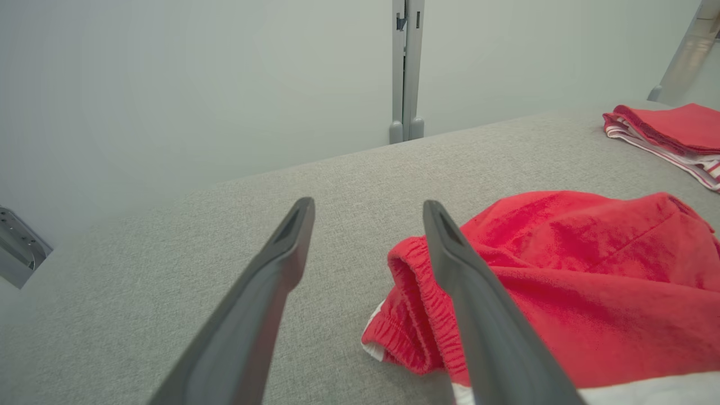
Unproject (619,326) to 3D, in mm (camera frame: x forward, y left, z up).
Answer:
(146, -145, -75)

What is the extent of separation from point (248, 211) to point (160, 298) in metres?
0.117

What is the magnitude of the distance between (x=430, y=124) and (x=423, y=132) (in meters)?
0.031

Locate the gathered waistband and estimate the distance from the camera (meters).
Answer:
(408, 304), 0.155 meters

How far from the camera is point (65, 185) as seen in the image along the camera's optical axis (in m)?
0.596

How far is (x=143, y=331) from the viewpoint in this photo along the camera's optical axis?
0.681 ft

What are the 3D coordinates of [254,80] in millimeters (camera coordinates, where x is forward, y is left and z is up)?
(607, 234, 251)

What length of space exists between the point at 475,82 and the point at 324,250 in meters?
0.744

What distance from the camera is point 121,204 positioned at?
662 mm

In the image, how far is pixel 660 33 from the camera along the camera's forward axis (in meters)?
0.905

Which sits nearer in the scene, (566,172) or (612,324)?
(612,324)

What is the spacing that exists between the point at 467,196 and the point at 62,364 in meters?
0.383

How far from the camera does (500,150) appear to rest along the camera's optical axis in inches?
14.94

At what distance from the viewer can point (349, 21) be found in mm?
603

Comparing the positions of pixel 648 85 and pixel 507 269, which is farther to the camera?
pixel 648 85

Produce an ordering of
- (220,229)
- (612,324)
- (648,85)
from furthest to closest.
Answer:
(648,85)
(220,229)
(612,324)

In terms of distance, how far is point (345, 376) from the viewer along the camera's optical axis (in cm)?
17.5

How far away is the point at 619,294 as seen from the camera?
0.144 meters
